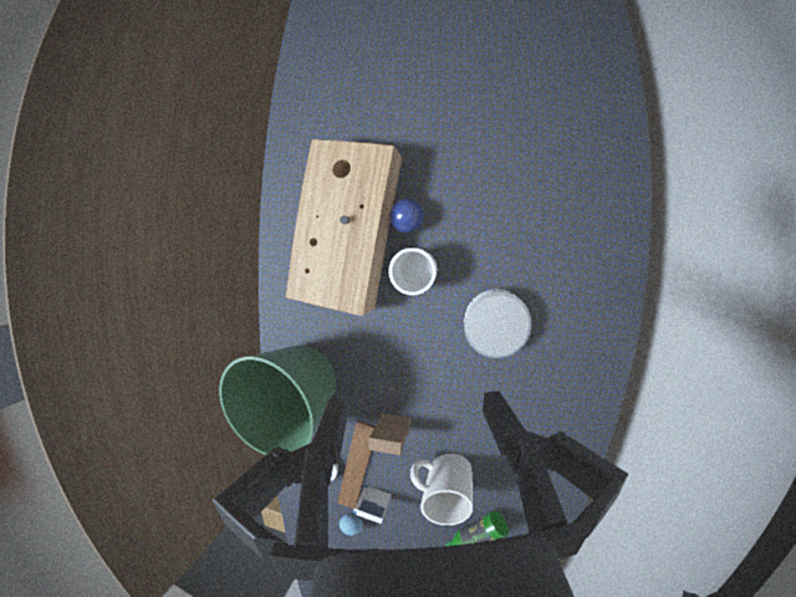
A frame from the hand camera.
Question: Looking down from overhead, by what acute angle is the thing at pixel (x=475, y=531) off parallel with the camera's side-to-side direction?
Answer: 46°

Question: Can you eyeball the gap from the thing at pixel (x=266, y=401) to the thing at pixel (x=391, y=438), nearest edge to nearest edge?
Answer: 6.9 centimetres

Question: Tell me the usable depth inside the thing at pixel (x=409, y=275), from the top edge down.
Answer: 4.8 centimetres

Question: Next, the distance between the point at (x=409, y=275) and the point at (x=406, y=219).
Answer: 8.0 centimetres

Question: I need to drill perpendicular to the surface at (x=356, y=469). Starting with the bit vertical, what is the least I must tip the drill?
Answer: 0°

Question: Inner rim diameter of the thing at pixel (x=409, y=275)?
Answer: 4.9 centimetres

